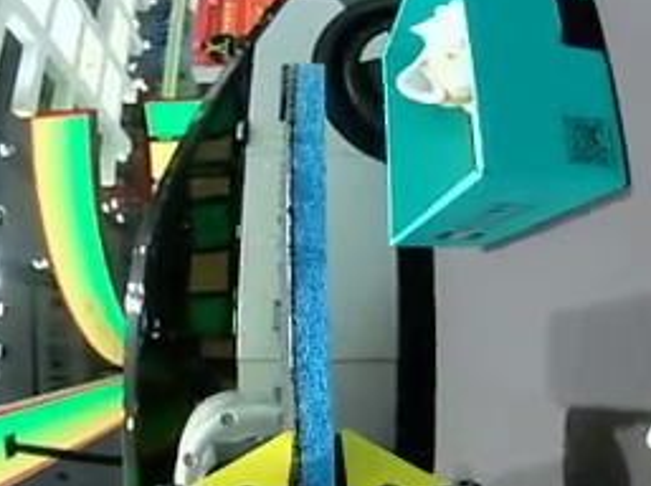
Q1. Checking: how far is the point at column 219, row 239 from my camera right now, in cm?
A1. about 283.9 cm

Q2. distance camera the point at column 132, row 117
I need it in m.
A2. about 6.929 m

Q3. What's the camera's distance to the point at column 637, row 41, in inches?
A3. about 14.6 in

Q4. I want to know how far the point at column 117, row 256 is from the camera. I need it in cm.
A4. about 660.8 cm

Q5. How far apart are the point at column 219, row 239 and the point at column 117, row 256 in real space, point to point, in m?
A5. about 4.330 m

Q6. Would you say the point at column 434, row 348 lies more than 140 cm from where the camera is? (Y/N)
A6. Y

